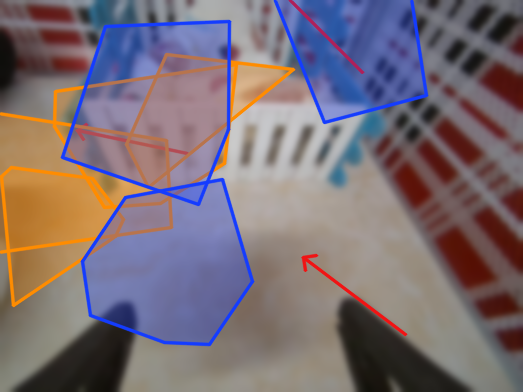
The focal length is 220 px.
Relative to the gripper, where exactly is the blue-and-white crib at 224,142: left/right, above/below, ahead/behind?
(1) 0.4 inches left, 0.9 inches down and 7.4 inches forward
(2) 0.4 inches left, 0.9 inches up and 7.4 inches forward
(2)
